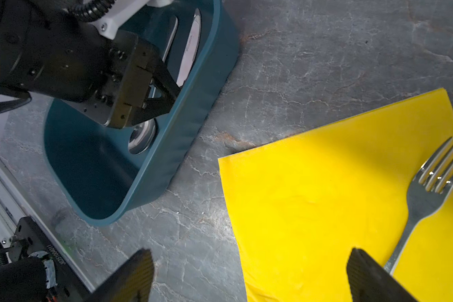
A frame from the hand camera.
Shifting the gripper to the camera's left: is that moving closer to the knife at (192, 40)?
yes
Which way would a fan aimed from the spoon at (141, 138) at the silver fork at (428, 196) push the air, left or right as seen by the camera?
right
If the spoon at (141, 138) were shoved to the right across the picture, would it head toward the middle or the edge?
the middle
Suppose I flip the picture like a mirror. Where does the silver fork at (428, 196) land relative to the knife at (192, 40): left or right?
left
Which way should the camera pan to push the yellow paper napkin at (308, 199) further from the centre of the view, right or left?
left
